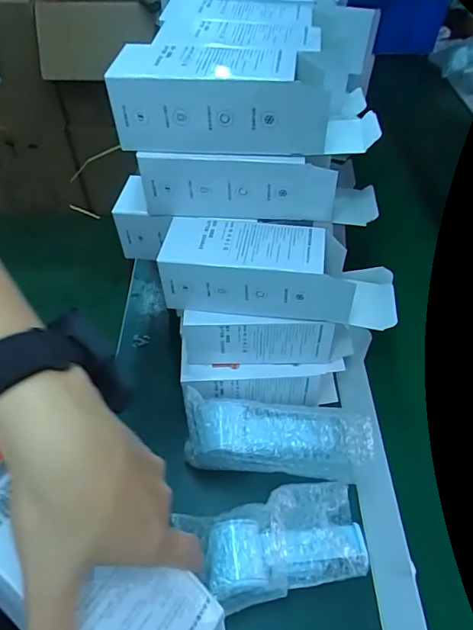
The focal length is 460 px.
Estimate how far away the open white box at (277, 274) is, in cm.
48.1
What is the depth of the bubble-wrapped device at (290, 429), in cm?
50.6
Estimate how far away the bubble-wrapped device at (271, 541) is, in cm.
44.0
